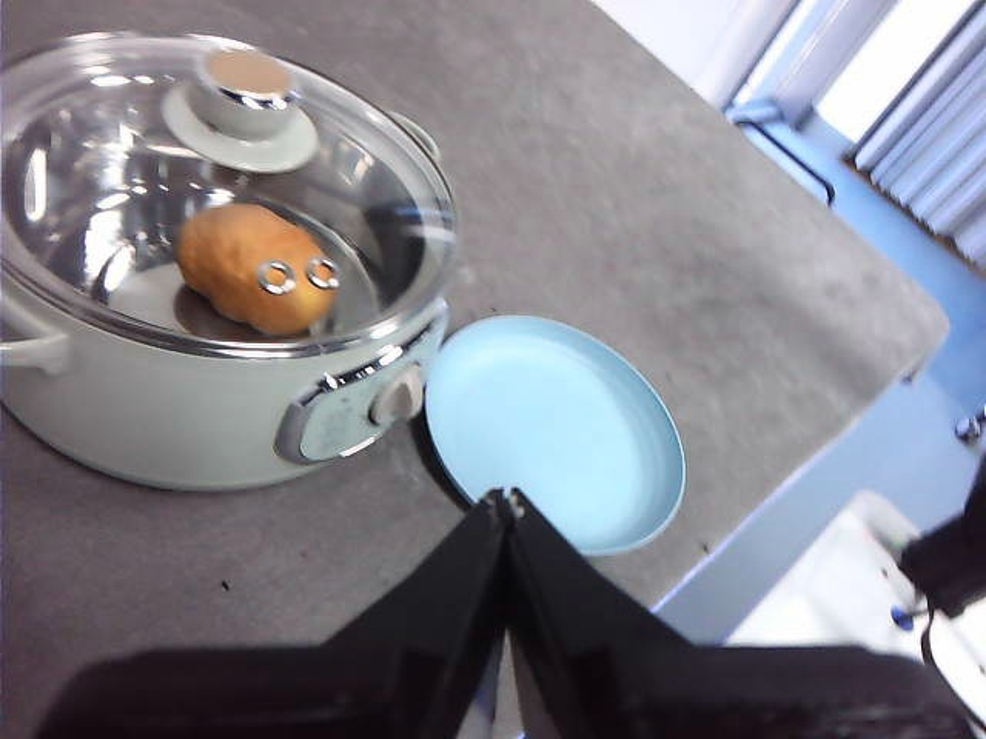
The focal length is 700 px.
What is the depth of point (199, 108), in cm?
32.0
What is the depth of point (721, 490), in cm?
54.1
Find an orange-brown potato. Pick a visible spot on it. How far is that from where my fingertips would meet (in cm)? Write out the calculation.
Where the fingertips would meet: at (503, 511), depth ≈ 13.3 cm
Orange-brown potato: at (254, 270), depth ≈ 37.3 cm
Forward = object depth - fingertip depth = 37.3 - 13.3 = 24.0 cm
Right of the fingertips ≈ -13.3 cm
Down from the fingertips ≈ -8.0 cm
Straight-line distance = √(forward² + right² + down²) = √(24.0² + (-13.3)² + (-8.0)²) = 28.6 cm
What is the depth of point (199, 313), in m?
0.421
